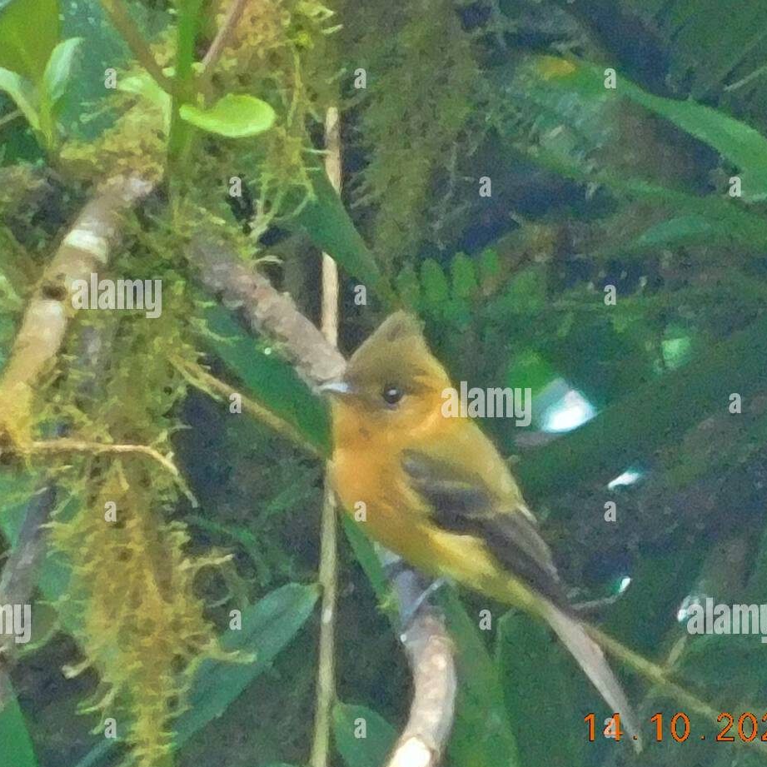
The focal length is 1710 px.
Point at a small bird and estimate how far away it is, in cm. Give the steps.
Pixel: (443, 490)
Endpoints: (349, 360), (631, 727)
Size in the image = sqrt((631 - 349)**2 + (727 - 360)**2) = 463 px
True size ~ 12.0 cm
Depth = focal length * true size / size in the image = 1710 * 12.0 / 463 = 44.3 cm
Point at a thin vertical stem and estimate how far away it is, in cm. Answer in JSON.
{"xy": [326, 514], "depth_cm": 44.9}
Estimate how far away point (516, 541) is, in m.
0.44
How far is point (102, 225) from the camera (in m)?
0.41
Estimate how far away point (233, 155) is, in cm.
43.0
